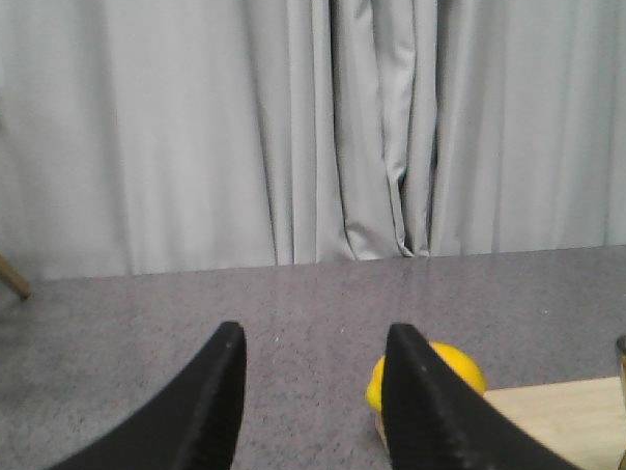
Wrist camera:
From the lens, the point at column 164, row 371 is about 48.5 centimetres away.
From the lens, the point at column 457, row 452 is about 7.4 centimetres away.
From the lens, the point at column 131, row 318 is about 58.0 centimetres away.
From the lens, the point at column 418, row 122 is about 68.1 centimetres away.
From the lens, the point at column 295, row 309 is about 60.3 centimetres away.
